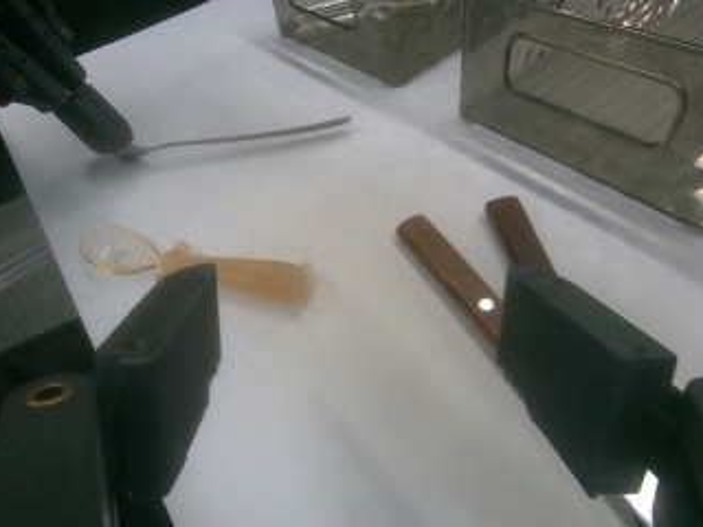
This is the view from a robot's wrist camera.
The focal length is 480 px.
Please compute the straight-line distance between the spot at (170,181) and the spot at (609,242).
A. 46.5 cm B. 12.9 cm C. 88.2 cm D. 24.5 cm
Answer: D. 24.5 cm
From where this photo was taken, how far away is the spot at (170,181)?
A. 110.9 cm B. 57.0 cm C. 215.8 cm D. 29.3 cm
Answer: D. 29.3 cm
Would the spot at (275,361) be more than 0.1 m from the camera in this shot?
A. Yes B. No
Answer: A. Yes
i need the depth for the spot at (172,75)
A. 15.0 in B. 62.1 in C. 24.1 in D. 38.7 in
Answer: A. 15.0 in
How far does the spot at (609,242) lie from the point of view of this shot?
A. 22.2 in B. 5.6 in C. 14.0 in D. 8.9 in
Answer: D. 8.9 in
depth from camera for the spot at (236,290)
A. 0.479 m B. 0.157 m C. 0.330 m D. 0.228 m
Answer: D. 0.228 m
